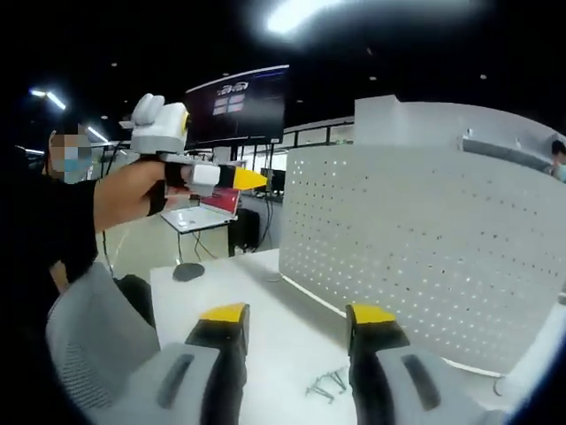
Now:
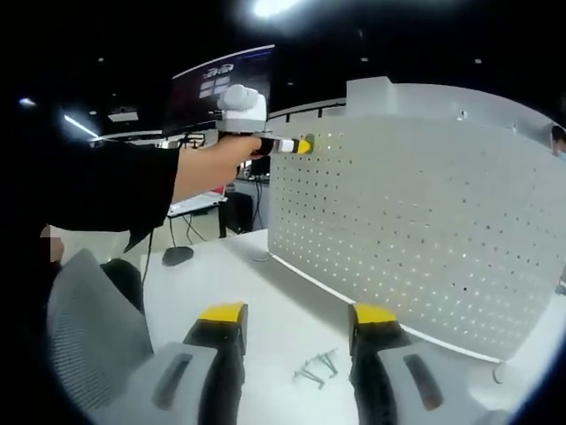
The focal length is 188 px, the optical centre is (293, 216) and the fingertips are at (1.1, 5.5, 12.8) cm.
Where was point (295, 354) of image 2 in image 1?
[305, 371]
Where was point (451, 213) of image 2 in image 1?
[455, 240]
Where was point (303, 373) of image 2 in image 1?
[314, 389]
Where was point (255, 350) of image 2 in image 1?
[264, 363]
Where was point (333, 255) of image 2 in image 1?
[344, 279]
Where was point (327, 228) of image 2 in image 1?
[338, 253]
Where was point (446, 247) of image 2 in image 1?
[450, 272]
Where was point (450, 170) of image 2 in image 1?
[455, 199]
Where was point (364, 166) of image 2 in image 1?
[369, 193]
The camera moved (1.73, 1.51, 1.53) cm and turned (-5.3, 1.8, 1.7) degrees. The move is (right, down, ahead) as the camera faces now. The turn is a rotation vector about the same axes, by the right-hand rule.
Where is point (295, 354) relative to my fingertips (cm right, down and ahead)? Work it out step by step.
Match in image 1: (305, 371)
Lens distortion: too large to triangulate
Depth by eye: about 23.3 cm
Right of the camera: about 0.3 cm
Down from the camera: about 21.3 cm
From the fingertips = (right, down, depth) - fingertips = (0.3, 21.3, 23.3) - (1.1, 5.5, 12.8) = (-0.8, 15.8, 10.5) cm
Is that point where the fingertips would close? no
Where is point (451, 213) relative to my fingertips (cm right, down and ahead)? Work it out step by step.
Match in image 1: (455, 240)
Lens distortion: too large to triangulate
Depth by eye: about 20.1 cm
Right of the camera: about 23.0 cm
Down from the camera: about -0.4 cm
From the fingertips = (right, down, depth) - fingertips = (23.0, -0.4, 20.1) - (1.1, 5.5, 12.8) = (21.9, -5.9, 7.3) cm
Is that point where the fingertips would close? no
